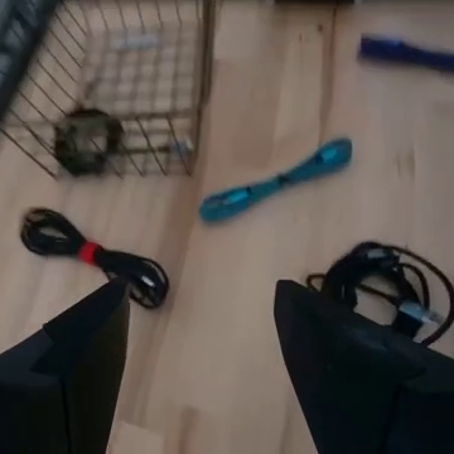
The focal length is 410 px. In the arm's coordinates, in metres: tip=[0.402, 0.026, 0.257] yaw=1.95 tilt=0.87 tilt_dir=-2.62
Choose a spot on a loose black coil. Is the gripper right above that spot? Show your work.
Loose black coil: pixel (380, 289)
Spot straight below the gripper: (240, 407)
Offset right in the image ~ 0.132 m
Offset up in the image ~ 0.093 m
Image right, in the arm's axes = (cos(yaw), sin(yaw)) = (cos(1.95), sin(1.95)) = (-0.370, 0.929)
Image up, in the arm's axes = (-sin(yaw), cos(yaw)) = (-0.929, -0.370)
Move = offset right * image right + offset up * image up = 0.132 * (-0.370, 0.929) + 0.093 * (-0.929, -0.370) = (-0.135, 0.088) m
New position = tip + move = (0.402, 0.026) + (-0.135, 0.088) = (0.267, 0.114) m
Length of the move = sqrt((-0.135)**2 + 0.088**2) = 0.161 m
Lined up (within 0.02 m)? 0.161 >= 0.02, so no
